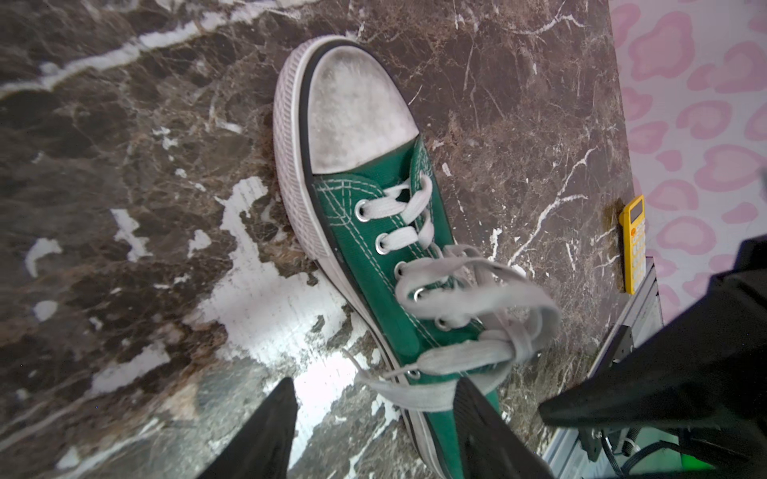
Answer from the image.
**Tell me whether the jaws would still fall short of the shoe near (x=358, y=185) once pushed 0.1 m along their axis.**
No.

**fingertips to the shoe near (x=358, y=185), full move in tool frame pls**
Left: 0.005 m, up: 0.055 m, forward: 0.054 m.

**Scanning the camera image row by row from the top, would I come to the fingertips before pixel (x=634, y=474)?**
Yes.

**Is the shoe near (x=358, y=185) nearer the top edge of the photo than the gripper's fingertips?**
Yes.

